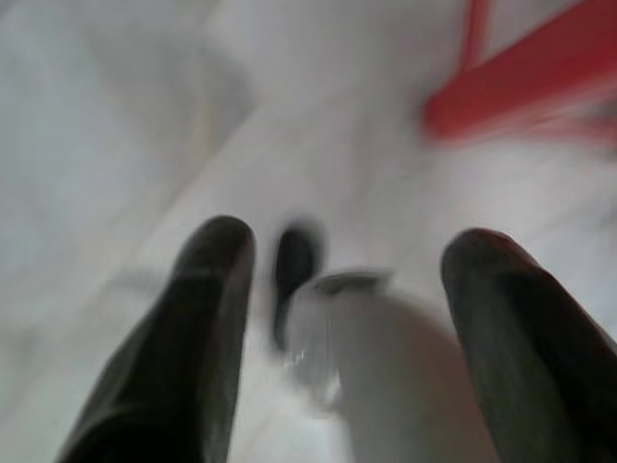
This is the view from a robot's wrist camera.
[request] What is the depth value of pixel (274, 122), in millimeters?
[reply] The camera is separated from pixel (274, 122) by 584 mm.
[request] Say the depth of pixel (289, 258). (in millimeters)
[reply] In camera coordinates, pixel (289, 258) has a depth of 609 mm.
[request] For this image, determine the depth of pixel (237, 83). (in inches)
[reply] From the viewpoint of this photo, pixel (237, 83) is 22.5 in away.
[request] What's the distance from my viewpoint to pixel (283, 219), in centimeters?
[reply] In this image, the depth of pixel (283, 219) is roughly 60.5 cm.
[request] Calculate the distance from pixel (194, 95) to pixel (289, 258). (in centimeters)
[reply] Between pixel (194, 95) and pixel (289, 258), the distance is 24.8 cm.
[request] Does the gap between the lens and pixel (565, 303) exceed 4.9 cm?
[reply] yes
